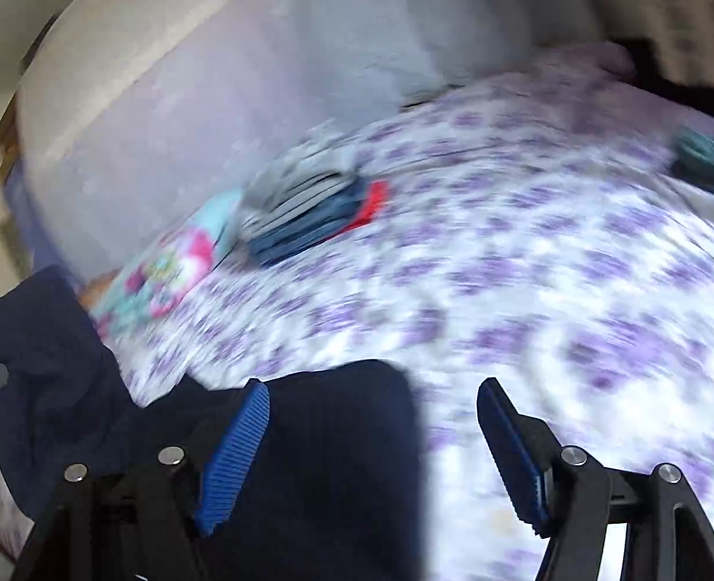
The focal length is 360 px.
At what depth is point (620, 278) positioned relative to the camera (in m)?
0.217

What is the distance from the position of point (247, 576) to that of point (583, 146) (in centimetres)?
63.6

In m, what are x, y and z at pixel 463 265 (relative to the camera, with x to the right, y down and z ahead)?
(0.104, -0.025, 0.340)

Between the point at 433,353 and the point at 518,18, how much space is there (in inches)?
30.95

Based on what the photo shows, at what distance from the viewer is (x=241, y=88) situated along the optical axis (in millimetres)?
799

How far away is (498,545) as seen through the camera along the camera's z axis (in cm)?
12.2

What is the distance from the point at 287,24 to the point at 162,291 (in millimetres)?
678

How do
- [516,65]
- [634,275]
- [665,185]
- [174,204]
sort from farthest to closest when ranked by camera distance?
[174,204] > [516,65] > [665,185] > [634,275]

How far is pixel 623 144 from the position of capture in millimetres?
382

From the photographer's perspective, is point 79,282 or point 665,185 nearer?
point 665,185

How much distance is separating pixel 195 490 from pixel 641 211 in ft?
1.269

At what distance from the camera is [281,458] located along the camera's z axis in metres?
0.197

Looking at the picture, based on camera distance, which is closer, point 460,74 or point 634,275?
point 634,275

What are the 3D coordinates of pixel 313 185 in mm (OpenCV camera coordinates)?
(-72, -171, 570)

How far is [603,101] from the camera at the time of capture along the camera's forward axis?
18.73 inches

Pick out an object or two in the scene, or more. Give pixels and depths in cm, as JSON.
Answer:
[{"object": "pants", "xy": [337, 447], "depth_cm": 18.5}, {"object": "folded bright floral blanket", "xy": [167, 266], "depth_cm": 65.9}, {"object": "purple-flowered cover", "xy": [605, 331], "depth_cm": 18.8}]

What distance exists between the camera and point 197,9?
67.9 cm

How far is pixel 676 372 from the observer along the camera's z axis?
0.442 ft
